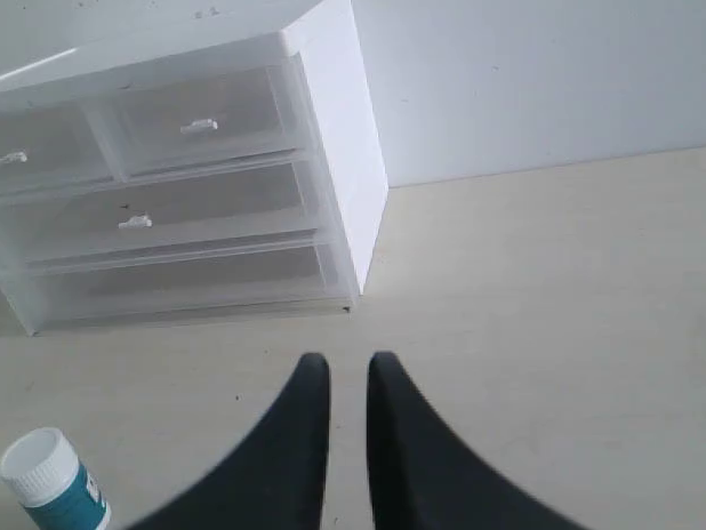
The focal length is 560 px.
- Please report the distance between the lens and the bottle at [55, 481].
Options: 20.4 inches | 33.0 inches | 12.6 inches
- 12.6 inches
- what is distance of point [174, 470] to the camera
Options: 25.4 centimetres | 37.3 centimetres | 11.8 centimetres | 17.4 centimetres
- 37.3 centimetres
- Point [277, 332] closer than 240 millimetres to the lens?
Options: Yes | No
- No
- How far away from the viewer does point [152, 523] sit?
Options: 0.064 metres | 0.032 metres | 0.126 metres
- 0.064 metres
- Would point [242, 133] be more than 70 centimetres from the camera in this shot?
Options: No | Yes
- No
